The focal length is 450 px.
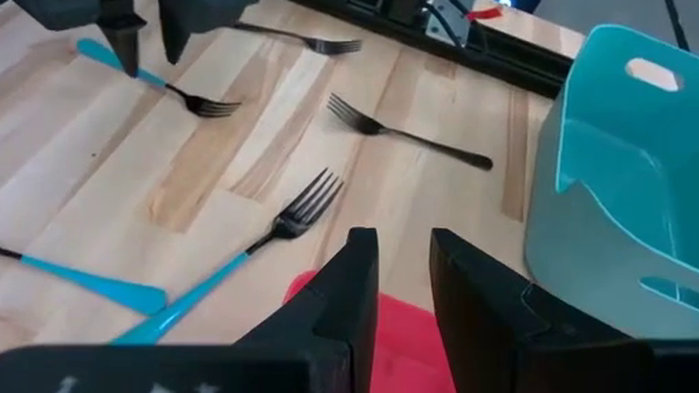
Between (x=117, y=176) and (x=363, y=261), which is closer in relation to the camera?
(x=363, y=261)

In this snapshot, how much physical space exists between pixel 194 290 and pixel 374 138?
0.708 ft

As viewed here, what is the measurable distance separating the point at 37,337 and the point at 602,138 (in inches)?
21.79

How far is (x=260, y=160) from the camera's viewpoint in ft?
1.291

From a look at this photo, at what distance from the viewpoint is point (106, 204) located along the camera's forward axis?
0.341 meters

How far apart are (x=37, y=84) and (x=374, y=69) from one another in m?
0.319

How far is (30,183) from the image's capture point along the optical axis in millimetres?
339

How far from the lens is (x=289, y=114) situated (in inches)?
17.01

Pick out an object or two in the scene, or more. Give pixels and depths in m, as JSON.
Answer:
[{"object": "teal bin", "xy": [661, 179], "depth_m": 0.482}]

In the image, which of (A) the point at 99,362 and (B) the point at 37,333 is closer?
(A) the point at 99,362

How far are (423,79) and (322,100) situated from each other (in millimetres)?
131

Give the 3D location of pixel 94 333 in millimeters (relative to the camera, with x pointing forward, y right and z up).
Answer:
(290, -160, -85)

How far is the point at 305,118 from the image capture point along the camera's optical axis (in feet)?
1.419

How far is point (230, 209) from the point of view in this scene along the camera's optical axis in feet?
1.180

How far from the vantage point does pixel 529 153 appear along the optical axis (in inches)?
18.57

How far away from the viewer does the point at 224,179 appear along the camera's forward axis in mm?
375

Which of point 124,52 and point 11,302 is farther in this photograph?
point 124,52

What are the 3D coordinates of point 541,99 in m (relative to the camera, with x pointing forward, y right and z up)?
(0.533, 0.236, 0.119)
